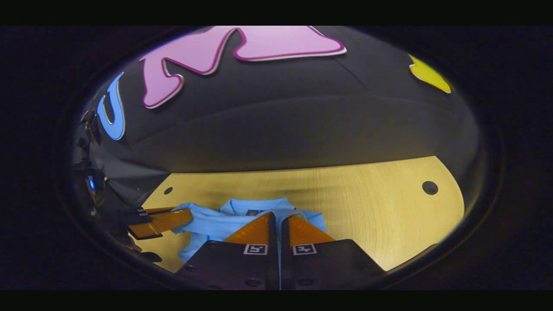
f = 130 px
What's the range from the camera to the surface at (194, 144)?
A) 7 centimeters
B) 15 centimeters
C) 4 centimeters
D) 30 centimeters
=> D
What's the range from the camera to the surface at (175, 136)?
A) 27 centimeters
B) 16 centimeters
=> A
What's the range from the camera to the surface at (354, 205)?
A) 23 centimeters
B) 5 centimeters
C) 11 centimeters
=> A
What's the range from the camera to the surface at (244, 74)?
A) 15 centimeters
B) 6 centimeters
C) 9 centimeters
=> A
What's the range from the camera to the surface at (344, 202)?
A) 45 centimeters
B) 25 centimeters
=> B
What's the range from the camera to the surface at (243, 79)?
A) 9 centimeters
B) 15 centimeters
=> B
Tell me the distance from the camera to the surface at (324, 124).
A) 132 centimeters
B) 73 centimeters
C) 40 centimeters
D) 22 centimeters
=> D
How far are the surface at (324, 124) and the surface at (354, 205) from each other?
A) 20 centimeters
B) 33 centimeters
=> A
